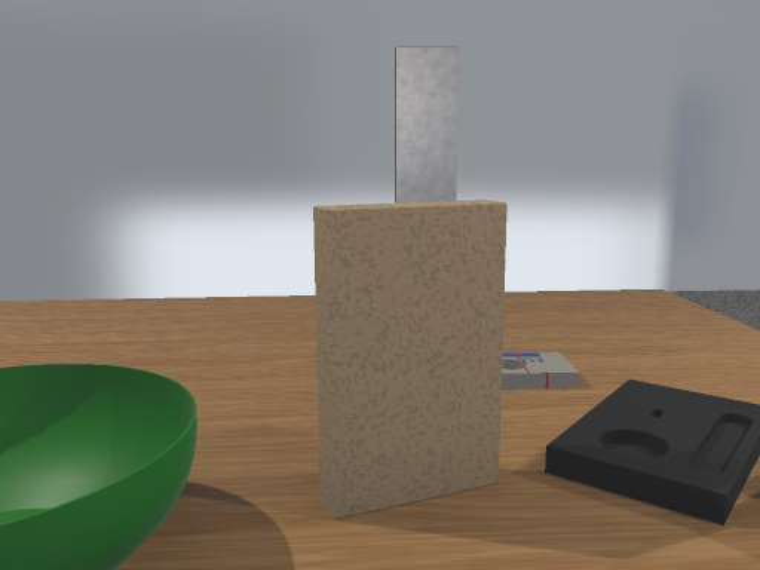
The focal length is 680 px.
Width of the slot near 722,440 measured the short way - 1.9 centimeters
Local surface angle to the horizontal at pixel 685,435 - 0 degrees
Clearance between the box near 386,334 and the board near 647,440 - 3.3 centimeters
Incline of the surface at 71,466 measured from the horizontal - 39 degrees
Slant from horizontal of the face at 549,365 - 1 degree
